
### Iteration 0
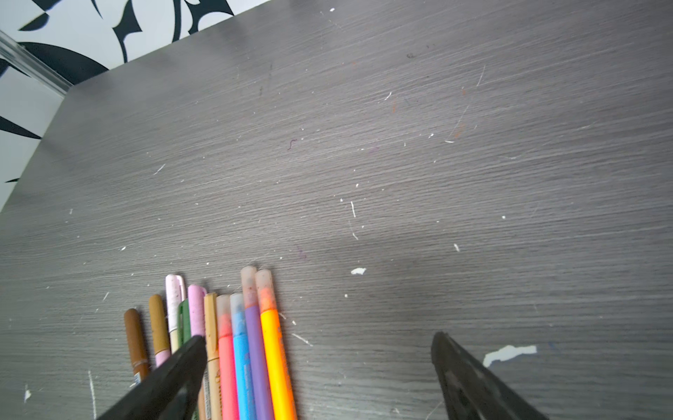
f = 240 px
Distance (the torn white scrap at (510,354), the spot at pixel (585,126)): 183 millimeters
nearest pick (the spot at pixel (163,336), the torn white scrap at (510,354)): the torn white scrap at (510,354)
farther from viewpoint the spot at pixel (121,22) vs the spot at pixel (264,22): the spot at pixel (121,22)

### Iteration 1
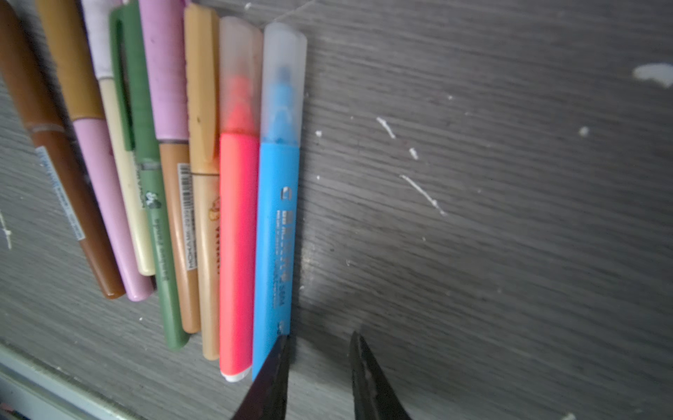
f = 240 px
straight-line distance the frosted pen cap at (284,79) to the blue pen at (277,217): 46 millimeters
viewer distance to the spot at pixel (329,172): 93 millimeters
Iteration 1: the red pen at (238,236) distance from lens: 89 millimeters

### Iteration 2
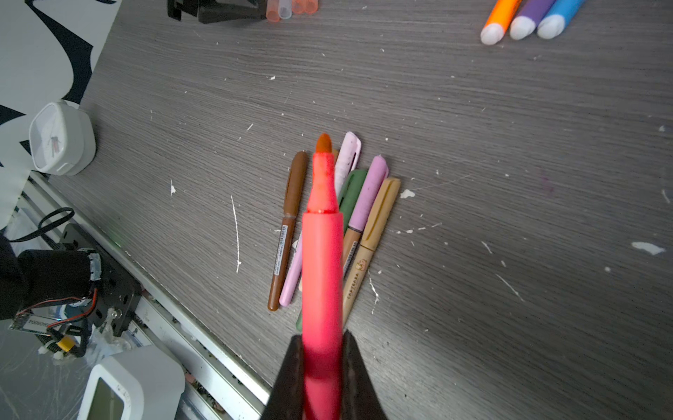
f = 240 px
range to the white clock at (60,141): 350 millimeters
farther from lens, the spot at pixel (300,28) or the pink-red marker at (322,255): the spot at pixel (300,28)
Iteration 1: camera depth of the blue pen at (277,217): 86 millimeters
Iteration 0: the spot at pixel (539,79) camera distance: 222 millimeters
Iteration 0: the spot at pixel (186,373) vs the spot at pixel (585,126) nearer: the spot at pixel (186,373)
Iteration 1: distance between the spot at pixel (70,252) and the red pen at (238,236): 115 millimeters
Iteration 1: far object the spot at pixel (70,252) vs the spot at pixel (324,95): the spot at pixel (70,252)
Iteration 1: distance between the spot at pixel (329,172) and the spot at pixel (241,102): 40 millimeters
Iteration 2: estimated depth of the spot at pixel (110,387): 205 millimeters
